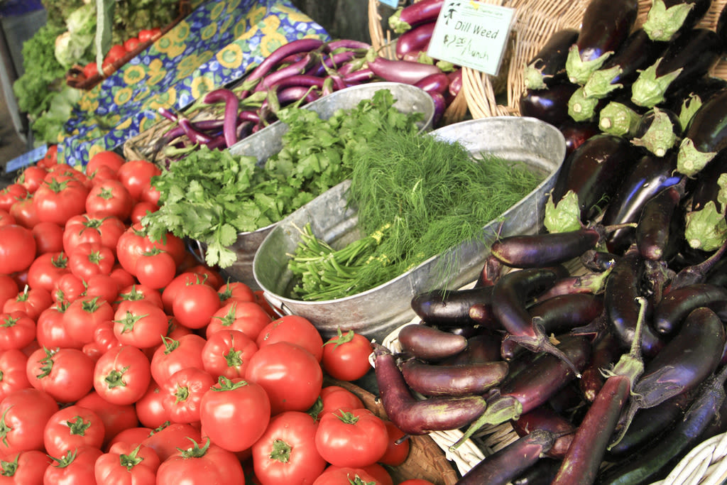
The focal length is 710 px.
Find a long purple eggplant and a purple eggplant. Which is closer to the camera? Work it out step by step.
Long purple eggplant: pixel (416, 407), depth ~ 77.8 cm
Purple eggplant: pixel (637, 194), depth ~ 98.4 cm
Compare the depths: 77.8 < 98.4
Closer: long purple eggplant
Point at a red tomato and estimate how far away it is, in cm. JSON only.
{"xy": [286, 375], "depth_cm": 84.0}
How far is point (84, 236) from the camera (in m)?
1.18
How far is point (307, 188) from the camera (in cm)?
122.6
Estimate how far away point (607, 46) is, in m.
1.11
